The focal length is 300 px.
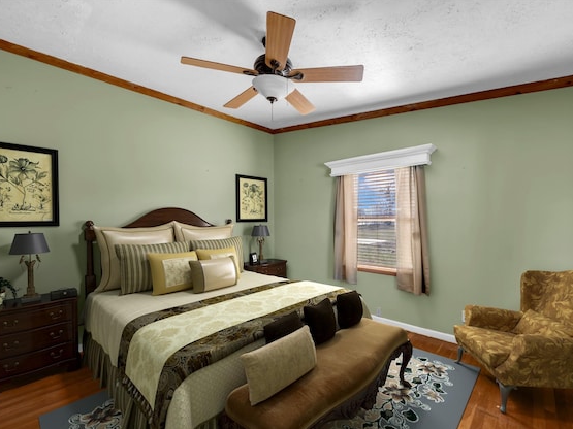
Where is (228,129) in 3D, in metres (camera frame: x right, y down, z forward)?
(-0.84, -1.23, 4.28)

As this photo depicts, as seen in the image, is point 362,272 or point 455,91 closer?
point 455,91

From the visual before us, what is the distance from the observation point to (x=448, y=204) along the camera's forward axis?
11.2 feet

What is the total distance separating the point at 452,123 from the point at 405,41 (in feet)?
4.59

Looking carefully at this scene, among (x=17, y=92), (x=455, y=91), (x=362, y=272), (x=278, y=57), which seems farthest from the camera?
(x=362, y=272)

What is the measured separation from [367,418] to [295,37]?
2.88 m

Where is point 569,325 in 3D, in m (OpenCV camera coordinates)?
(2.19, 0.86, 2.32)

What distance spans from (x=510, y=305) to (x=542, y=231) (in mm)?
809

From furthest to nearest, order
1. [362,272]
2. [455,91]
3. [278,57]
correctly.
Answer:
1. [362,272]
2. [455,91]
3. [278,57]

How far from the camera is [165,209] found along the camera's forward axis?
350cm

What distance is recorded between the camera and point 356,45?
246cm

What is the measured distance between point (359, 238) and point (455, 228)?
1.17 metres

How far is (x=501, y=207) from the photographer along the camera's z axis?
3.11 m

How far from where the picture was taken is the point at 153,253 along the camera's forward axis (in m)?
2.81

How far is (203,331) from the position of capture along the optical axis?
6.05 feet

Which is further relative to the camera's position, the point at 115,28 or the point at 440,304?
the point at 440,304

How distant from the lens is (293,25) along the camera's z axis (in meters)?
1.67

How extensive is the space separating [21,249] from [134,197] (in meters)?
1.18

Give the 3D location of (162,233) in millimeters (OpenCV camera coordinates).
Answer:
(-1342, 208, 3189)

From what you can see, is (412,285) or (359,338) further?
(412,285)

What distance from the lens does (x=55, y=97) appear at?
275cm

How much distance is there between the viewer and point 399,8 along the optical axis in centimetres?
202

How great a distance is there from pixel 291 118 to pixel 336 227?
5.66ft
